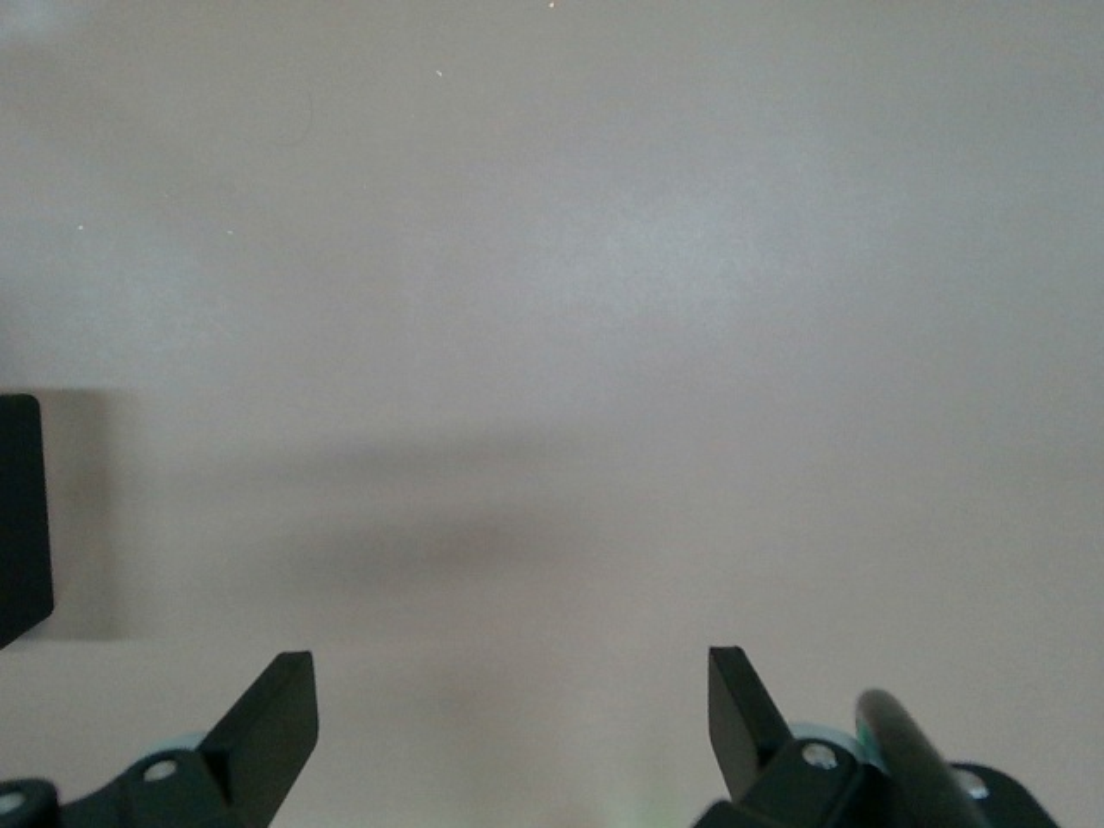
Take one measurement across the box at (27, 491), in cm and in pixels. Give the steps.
Real size ≈ 22.2 cm
Edges: (27, 394), (27, 632)
Size in the image = 632 - 394 = 238 px
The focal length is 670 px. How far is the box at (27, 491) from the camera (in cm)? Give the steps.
Depth = focal length · real size / size in the image = 670 · 22.2 / 238 = 62.5 cm
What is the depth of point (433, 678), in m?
0.666
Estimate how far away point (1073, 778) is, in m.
0.668
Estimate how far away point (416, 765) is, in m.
0.679
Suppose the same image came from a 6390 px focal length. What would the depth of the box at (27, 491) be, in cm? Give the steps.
Depth = focal length · real size / size in the image = 6390 · 22.2 / 238 = 596.0 cm
